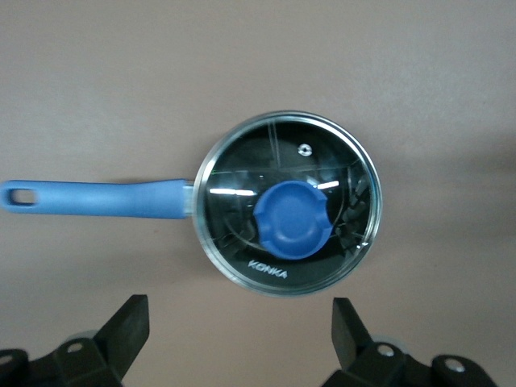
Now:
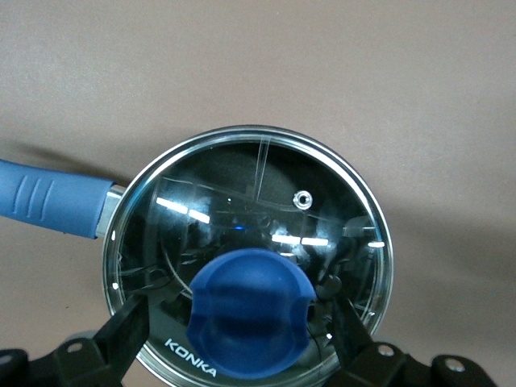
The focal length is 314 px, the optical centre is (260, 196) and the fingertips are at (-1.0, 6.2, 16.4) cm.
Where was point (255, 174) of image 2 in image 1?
[272, 149]
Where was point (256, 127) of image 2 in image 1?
[262, 116]
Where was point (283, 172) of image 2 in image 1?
[290, 141]
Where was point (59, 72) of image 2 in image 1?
[121, 124]
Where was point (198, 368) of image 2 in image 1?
[273, 275]
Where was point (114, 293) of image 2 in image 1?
[210, 243]
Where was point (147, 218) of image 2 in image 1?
[209, 205]
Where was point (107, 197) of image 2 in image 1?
[184, 189]
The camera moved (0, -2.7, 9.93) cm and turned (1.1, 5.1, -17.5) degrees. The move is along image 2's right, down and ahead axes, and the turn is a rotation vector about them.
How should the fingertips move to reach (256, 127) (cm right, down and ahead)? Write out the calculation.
Match in image 1: (262, 116)
Lens distortion: small
With the camera's turn undone = (262, 116) rotated by (-1.1, -5.1, 17.5) degrees = (257, 122)
Shift in y = 122 − 127 = -5 px, too small to triangulate
Depth ≈ 17.6 cm
Right of the camera = (x − centre x) × depth ÷ focal length = (256 − 260) × 17.6 ÷ 314 = -0.2 cm
Down from the camera = (y − centre y) × depth ÷ focal length = (127 − 196) × 17.6 ÷ 314 = -3.9 cm
From the fingertips = (right, down, depth) − fingertips = (-0.2, -3.9, 17.6) − (-1.0, 6.2, 16.4) = (0.8, -10.1, 1.2) cm
Would the fingertips close on that exact spot? no
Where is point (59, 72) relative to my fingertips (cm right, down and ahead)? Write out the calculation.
Match in image 1: (121, 124)
Lens distortion: small
With the camera's turn undone = (121, 124) rotated by (-1.1, -5.1, 17.5) degrees = (116, 83)
Shift in x = 116 − 59 = 57 px
Pixels from centre = 116 − 260 = -144 px
Depth = (focal length × move right − pixels from centre × move ahead) ÷ shift = (314 × 0 − (-144) × 9.93) ÷ 57 = (0 − (-1429.92)) ÷ 57 = 1429.92 ÷ 57 = 25.1 cm
Right of the camera ≈ -16.3 cm
Down from the camera ≈ -10.1 cm
From the fingertips = (right, down, depth) − fingertips = (-16.3, -10.1, 25.1) − (-1.0, 6.2, 16.4) = (-15.3, -16.3, 8.7) cm
Would the fingertips close on that exact spot? no
